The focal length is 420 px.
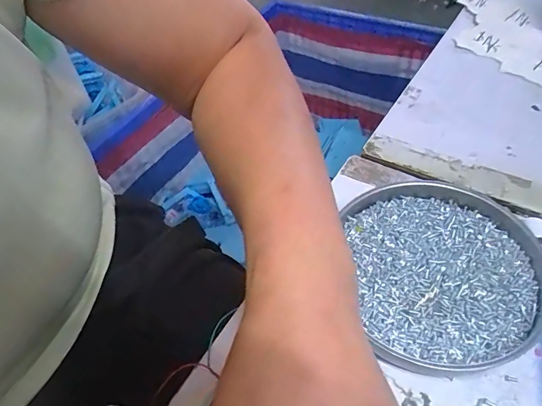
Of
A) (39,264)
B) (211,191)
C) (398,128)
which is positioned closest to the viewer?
(39,264)

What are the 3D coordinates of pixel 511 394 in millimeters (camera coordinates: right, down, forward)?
(135, 107, 228)

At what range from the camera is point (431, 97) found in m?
0.40

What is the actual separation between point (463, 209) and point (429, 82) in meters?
0.17

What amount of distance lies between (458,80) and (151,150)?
2.320ft

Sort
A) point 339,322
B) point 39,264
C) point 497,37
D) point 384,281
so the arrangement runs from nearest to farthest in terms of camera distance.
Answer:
1. point 339,322
2. point 39,264
3. point 384,281
4. point 497,37

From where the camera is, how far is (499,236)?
282mm

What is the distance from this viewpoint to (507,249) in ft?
0.90

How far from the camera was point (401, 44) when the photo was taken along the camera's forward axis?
1012 mm

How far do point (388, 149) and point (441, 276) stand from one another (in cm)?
12.8

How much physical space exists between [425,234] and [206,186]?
77.2 cm

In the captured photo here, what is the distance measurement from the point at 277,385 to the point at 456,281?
0.18 m

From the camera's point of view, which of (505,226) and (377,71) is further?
(377,71)

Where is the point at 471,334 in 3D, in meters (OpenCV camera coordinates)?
(0.120, 0.078, 0.244)

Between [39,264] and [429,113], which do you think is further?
[429,113]

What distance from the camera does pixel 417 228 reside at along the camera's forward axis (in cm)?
29.2

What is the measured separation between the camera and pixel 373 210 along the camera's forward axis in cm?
30.7

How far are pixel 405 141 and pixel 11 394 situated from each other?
1.150ft

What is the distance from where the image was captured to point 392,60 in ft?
3.47

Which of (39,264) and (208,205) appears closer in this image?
(39,264)

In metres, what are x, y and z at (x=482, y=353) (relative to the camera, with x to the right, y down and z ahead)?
(0.122, 0.087, 0.234)

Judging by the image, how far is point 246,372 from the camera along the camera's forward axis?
0.492 ft

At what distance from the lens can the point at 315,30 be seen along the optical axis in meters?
1.14
